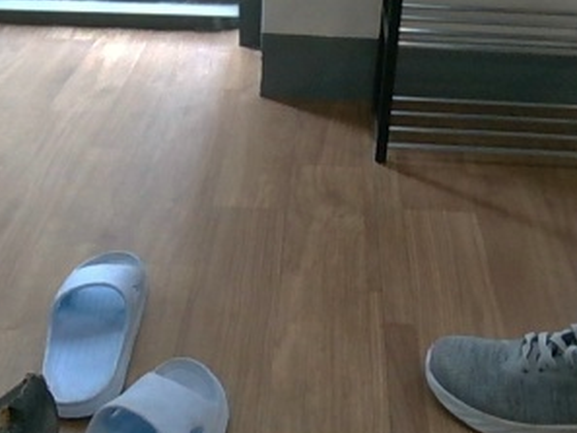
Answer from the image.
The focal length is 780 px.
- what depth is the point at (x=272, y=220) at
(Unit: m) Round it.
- 1.03 m from the camera.
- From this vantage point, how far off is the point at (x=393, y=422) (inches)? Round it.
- That's 29 in.
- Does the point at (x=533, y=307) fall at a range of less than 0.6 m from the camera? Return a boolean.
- false
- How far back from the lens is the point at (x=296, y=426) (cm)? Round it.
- Looks like 72 cm.
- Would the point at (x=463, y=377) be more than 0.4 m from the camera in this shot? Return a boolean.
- true
